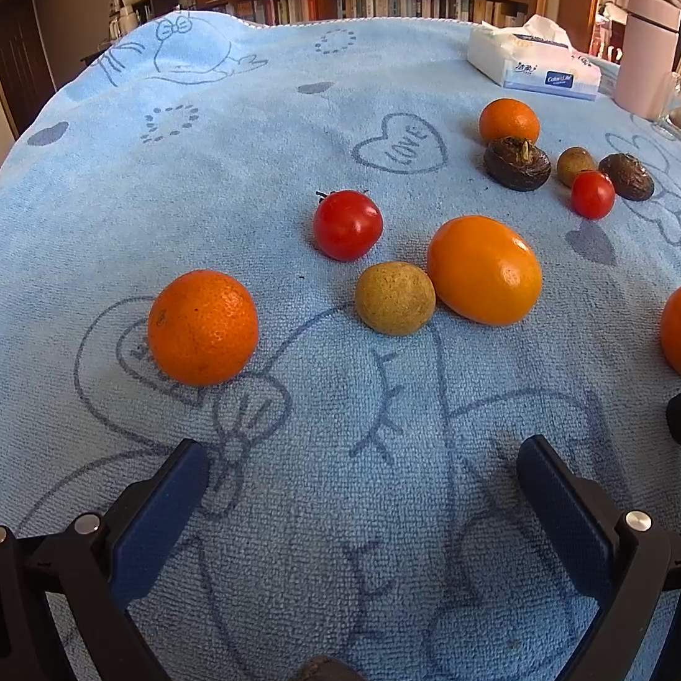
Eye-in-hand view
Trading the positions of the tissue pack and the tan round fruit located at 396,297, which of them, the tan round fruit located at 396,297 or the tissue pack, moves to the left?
the tissue pack
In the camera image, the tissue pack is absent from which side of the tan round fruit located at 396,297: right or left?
left
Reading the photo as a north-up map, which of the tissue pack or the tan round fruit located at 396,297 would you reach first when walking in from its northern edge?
the tissue pack
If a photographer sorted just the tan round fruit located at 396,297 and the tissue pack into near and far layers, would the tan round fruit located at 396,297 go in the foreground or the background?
the foreground
